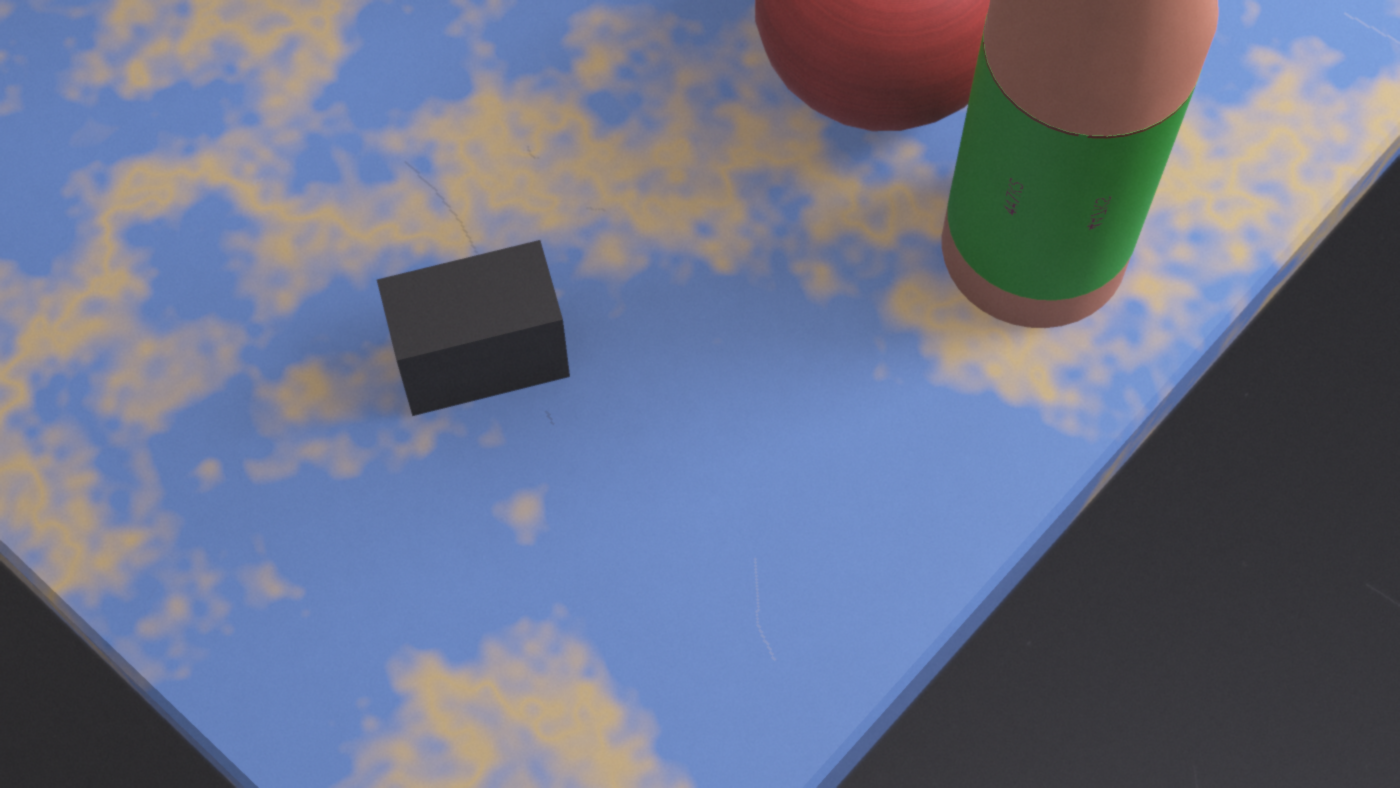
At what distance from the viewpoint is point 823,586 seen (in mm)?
507

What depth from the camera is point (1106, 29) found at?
0.430m

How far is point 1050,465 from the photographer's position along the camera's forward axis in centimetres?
52.0

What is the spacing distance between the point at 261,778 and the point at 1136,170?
0.237 meters

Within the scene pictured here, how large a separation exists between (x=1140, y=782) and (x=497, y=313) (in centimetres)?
103.5

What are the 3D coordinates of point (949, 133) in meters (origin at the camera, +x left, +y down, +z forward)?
(-0.065, -0.067, 0.560)

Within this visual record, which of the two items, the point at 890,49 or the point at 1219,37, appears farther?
the point at 1219,37

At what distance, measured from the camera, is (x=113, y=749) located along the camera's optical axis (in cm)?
144.9

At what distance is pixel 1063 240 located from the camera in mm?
496

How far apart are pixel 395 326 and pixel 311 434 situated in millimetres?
41

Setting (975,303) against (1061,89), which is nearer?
(1061,89)

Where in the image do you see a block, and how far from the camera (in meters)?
(475, 327), 0.501 meters

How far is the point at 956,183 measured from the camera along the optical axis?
515 mm

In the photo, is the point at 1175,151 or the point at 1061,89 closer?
the point at 1061,89

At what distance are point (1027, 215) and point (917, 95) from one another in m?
0.050

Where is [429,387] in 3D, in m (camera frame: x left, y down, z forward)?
(0.064, -0.002, 0.514)

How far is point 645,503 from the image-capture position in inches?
20.32

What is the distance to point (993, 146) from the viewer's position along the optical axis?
0.479m
